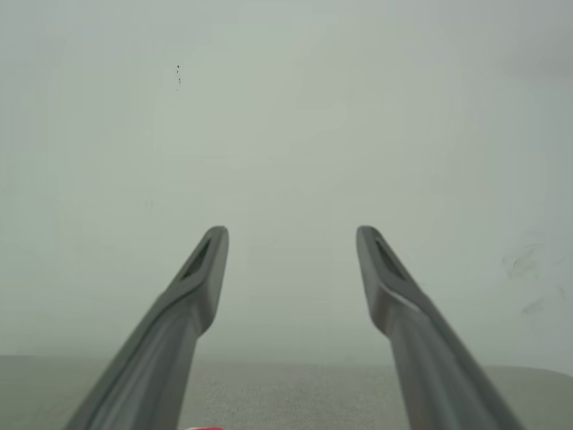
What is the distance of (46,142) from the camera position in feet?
1.960

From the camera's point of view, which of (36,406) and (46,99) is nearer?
(36,406)

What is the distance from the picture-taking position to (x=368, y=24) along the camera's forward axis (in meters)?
0.497

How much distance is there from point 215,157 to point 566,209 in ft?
2.040

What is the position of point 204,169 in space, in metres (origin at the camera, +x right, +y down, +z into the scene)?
(-0.146, -0.081, 0.573)

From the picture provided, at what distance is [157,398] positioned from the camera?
62 millimetres

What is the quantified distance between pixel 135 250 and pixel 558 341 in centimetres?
84.2

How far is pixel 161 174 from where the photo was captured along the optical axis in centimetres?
58.2

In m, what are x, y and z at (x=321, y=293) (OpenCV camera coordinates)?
(0.068, 0.152, 0.619)

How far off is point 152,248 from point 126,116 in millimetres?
248

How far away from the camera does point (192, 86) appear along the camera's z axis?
0.545 metres

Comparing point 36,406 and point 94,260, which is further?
point 94,260

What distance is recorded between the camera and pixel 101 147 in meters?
0.580

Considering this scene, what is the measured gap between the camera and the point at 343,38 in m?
0.510

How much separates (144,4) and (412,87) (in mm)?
455

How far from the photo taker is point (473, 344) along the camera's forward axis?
61.6 cm

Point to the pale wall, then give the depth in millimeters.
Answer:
(463, 114), 530 millimeters
